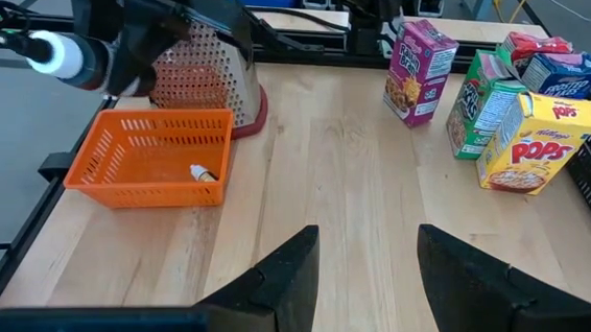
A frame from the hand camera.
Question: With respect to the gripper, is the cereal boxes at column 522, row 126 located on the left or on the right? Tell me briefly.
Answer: From what I can see, right.

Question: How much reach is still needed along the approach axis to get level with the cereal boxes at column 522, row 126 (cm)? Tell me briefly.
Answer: About 24.1 cm along the axis.

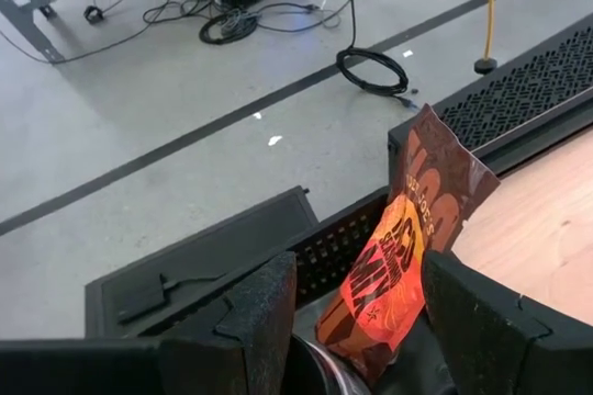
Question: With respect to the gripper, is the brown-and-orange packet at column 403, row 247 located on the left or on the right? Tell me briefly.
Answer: From what I can see, right.

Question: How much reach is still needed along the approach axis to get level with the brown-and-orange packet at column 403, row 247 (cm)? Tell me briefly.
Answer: About 4.1 cm along the axis.

